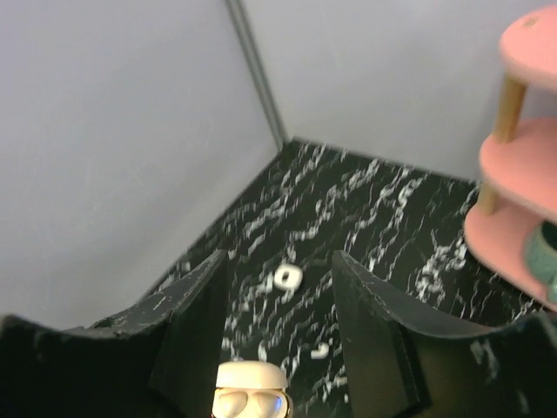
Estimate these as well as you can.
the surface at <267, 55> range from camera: 804 mm
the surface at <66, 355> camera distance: 44 mm
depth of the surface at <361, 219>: 728 mm
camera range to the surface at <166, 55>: 667 mm
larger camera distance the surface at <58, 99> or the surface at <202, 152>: the surface at <202, 152>
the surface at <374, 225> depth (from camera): 706 mm
